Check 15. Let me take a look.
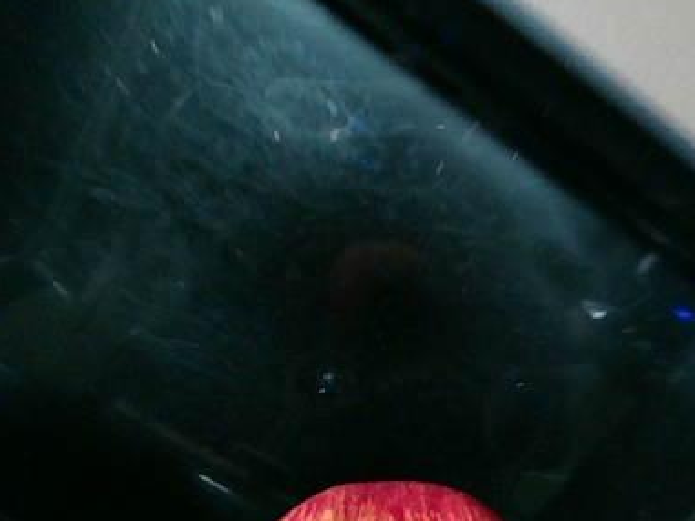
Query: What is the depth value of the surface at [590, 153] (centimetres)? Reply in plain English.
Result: The surface at [590, 153] sits 23.0 centimetres from the camera.
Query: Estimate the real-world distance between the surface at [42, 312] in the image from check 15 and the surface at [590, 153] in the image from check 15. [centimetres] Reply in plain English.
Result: The distance of the surface at [42, 312] in the image from check 15 from the surface at [590, 153] in the image from check 15 is about 19.1 centimetres.
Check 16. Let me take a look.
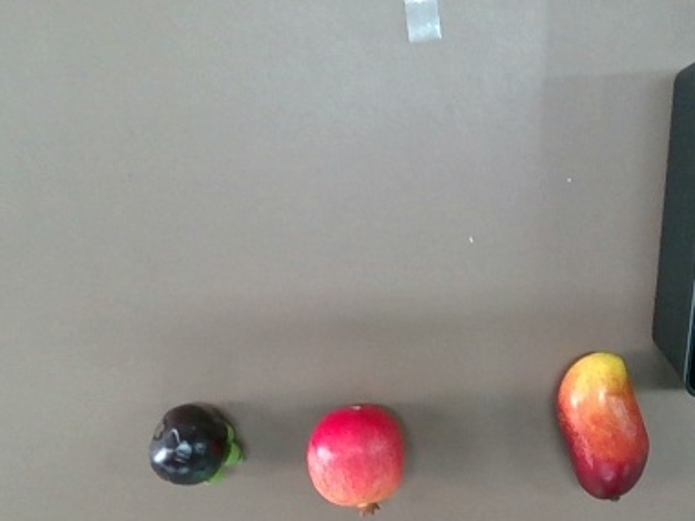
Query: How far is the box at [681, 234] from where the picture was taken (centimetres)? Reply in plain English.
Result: Along the camera's viewing axis, the box at [681, 234] is 48.8 centimetres out.
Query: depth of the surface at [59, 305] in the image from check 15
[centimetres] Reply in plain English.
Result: The range from the camera to the surface at [59, 305] in the image from check 15 is 25.0 centimetres.
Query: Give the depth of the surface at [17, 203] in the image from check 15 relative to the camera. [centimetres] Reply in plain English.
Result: Judging by eye, the surface at [17, 203] in the image from check 15 is 24.3 centimetres from the camera.
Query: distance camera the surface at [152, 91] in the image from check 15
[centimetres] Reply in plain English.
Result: The distance from the camera to the surface at [152, 91] in the image from check 15 comes out to 23.3 centimetres.
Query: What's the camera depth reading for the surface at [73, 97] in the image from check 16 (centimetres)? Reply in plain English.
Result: The surface at [73, 97] in the image from check 16 sits 56.7 centimetres from the camera.
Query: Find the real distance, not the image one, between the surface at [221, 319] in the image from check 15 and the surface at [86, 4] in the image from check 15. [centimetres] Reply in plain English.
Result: The distance from the surface at [221, 319] in the image from check 15 to the surface at [86, 4] in the image from check 15 is 10.5 centimetres.
